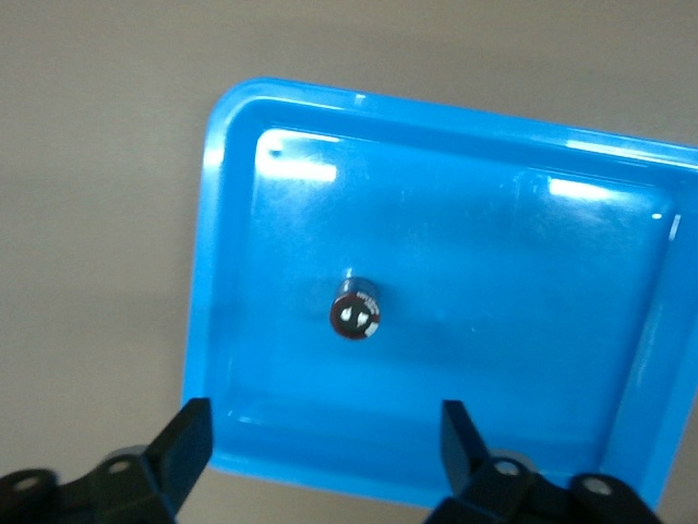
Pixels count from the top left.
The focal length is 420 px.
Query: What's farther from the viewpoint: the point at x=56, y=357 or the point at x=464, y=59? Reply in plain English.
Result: The point at x=56, y=357.
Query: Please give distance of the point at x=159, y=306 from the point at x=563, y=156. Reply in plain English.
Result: Looks like 294 mm.
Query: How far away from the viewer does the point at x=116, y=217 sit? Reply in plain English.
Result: It's about 298 mm away.
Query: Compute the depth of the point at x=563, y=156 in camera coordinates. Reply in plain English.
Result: That's 265 mm.
